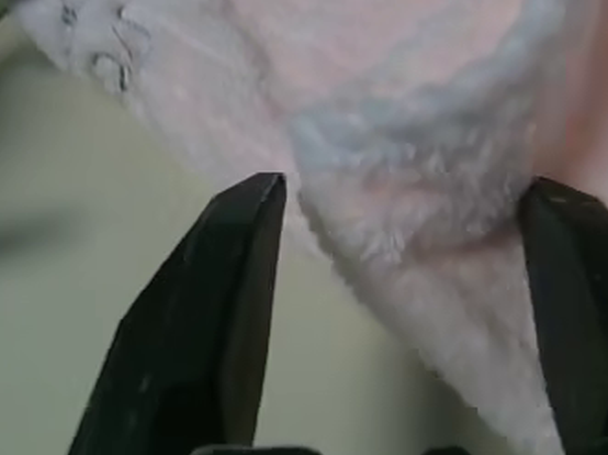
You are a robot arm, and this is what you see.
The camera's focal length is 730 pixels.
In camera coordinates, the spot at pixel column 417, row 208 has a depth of 12 centimetres.
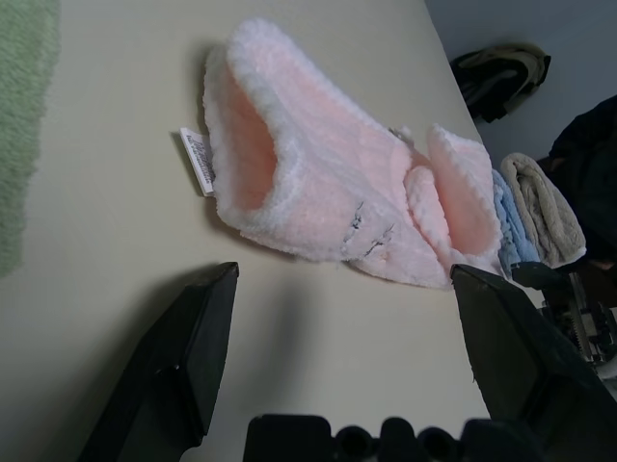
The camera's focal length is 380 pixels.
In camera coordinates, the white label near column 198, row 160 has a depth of 13 centimetres.
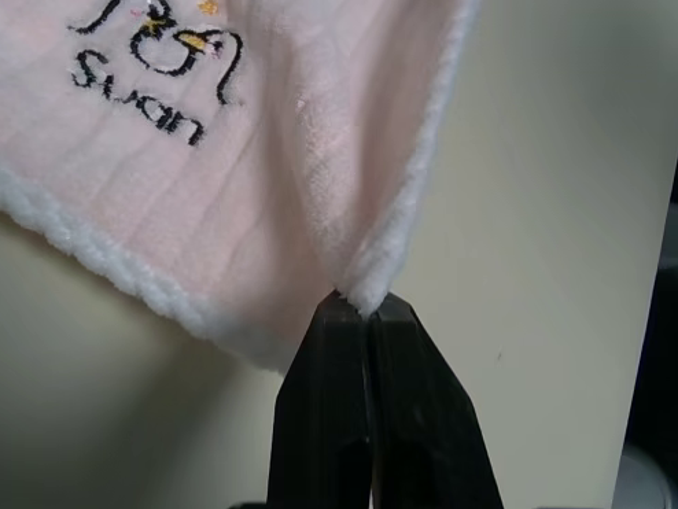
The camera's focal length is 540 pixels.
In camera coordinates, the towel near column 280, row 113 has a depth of 14 centimetres.
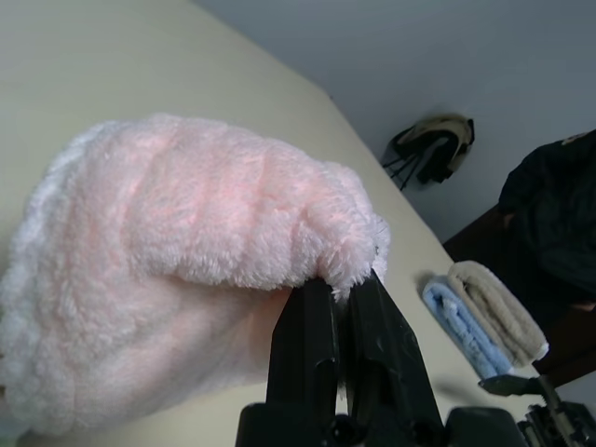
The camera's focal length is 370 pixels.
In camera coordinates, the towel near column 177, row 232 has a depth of 9 centimetres.
